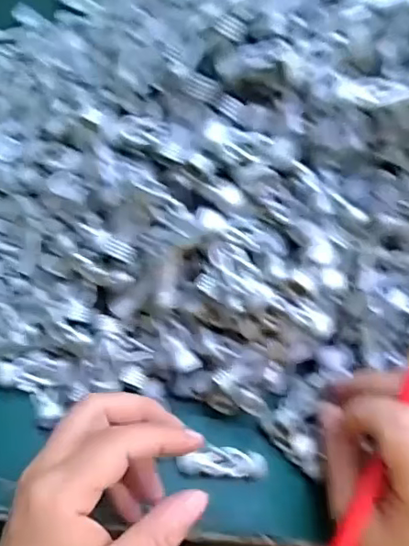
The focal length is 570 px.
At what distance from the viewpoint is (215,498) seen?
1.053 ft

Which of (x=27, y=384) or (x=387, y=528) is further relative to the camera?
(x=27, y=384)

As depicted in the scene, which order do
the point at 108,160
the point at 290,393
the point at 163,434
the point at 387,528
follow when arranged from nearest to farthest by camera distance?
the point at 163,434 → the point at 387,528 → the point at 108,160 → the point at 290,393

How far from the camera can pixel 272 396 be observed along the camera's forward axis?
1.108ft

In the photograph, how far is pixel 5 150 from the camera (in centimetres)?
32.6

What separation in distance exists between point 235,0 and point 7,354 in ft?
0.70

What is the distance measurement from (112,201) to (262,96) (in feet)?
0.30

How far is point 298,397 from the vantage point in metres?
0.34

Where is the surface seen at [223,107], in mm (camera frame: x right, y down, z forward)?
(6, -81, 303)

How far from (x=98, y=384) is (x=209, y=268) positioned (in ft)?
0.29

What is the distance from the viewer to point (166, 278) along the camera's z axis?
0.969 ft

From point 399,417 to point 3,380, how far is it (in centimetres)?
20.4

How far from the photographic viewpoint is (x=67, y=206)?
0.31 meters

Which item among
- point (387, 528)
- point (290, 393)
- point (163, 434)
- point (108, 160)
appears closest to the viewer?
point (163, 434)

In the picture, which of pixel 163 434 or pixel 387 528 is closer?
pixel 163 434

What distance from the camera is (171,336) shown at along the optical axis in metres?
0.31

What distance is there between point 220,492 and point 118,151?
7.87 inches

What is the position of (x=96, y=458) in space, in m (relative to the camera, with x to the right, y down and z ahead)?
(-0.047, 0.081, 0.235)

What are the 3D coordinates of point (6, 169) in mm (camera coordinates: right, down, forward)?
(-117, -60, 327)

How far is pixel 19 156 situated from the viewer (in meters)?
0.34

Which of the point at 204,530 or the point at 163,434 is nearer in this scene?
the point at 163,434

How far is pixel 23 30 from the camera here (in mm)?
416

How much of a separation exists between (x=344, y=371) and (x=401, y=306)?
0.05 m
